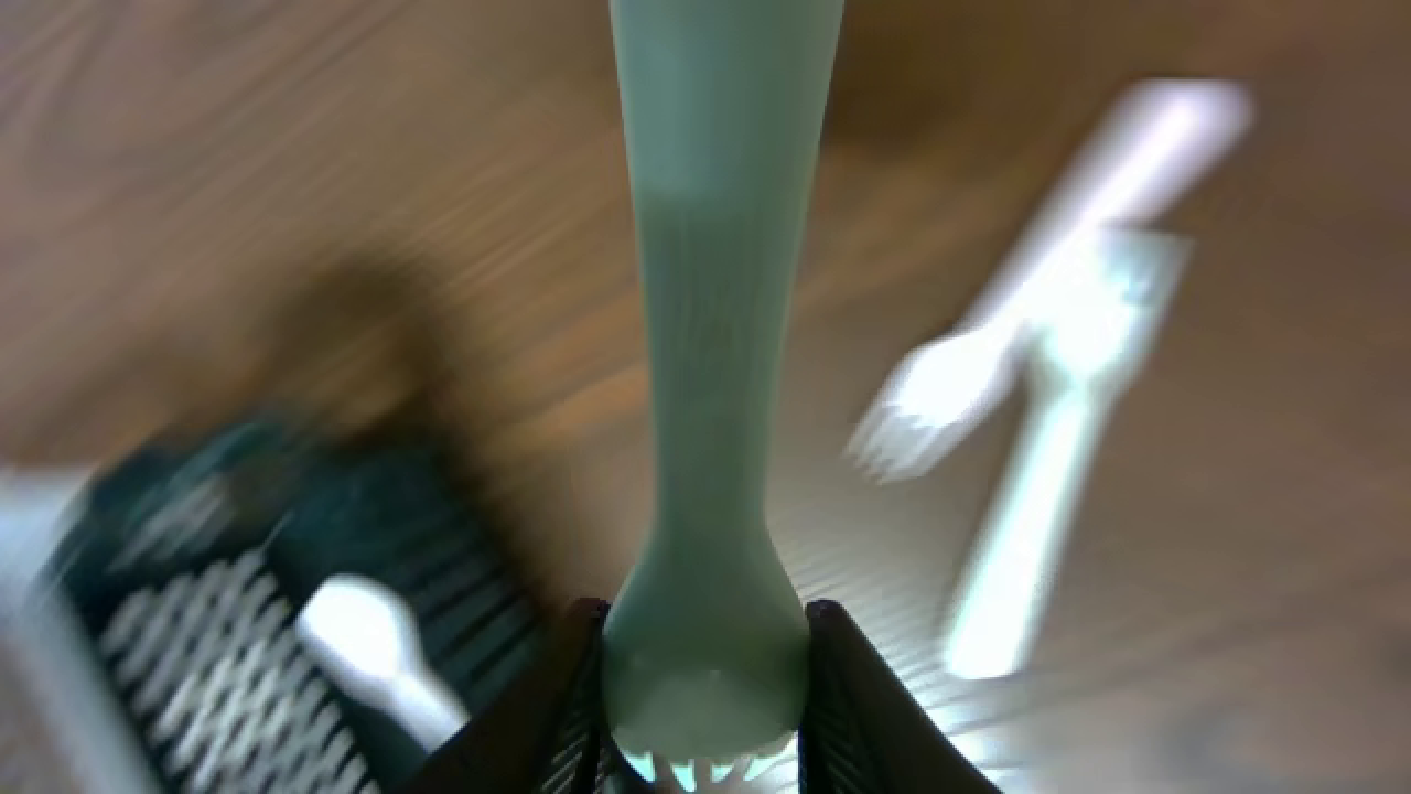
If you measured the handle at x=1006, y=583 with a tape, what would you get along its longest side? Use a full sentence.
The longest measurement of the handle at x=1006, y=583 is around 10.9cm.
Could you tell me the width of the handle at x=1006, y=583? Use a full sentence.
Edge to edge, the handle at x=1006, y=583 spans 2.6cm.
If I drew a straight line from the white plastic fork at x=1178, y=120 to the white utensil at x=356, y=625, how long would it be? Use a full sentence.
The distance separating the white plastic fork at x=1178, y=120 and the white utensil at x=356, y=625 is roughly 36.4cm.
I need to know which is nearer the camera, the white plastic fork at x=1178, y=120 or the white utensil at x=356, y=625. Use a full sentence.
Between the white plastic fork at x=1178, y=120 and the white utensil at x=356, y=625, the one closer to the camera is the white plastic fork.
